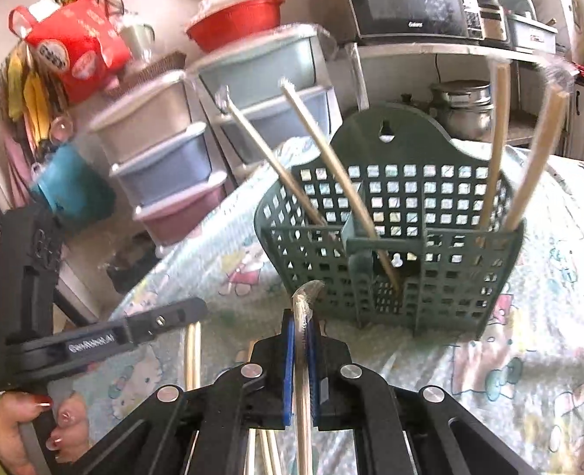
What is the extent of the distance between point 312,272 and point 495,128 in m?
0.172

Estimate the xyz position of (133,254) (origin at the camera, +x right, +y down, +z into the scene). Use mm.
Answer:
(-690, 65, 1019)

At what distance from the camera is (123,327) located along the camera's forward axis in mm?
115

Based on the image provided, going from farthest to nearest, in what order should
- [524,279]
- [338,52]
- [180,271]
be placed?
[338,52] > [180,271] > [524,279]

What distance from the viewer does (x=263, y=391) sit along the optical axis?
0.076 metres

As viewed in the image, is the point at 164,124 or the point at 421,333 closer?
the point at 421,333

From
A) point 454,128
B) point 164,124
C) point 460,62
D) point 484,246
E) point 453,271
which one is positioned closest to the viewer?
point 484,246

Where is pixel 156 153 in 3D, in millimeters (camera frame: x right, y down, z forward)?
(-377, -236, 651)

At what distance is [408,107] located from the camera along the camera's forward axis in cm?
16.6

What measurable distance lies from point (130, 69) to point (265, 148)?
726 millimetres

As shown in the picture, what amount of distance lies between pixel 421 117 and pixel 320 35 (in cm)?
59.3

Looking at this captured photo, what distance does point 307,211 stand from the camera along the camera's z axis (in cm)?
22.5

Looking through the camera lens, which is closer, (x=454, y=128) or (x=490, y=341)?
(x=490, y=341)

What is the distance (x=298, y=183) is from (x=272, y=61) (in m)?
0.518

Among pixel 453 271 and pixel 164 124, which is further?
pixel 164 124

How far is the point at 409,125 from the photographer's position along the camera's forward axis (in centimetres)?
16.9

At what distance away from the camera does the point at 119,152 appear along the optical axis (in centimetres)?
65.4

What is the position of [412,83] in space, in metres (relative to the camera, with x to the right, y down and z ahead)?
(0.500, -0.659, 0.913)

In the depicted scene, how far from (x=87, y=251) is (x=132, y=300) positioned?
0.982 meters

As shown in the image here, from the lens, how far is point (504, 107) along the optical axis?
117 millimetres

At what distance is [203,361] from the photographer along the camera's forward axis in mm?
232

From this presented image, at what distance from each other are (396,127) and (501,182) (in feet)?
0.281

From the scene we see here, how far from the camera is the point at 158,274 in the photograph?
37.5 centimetres
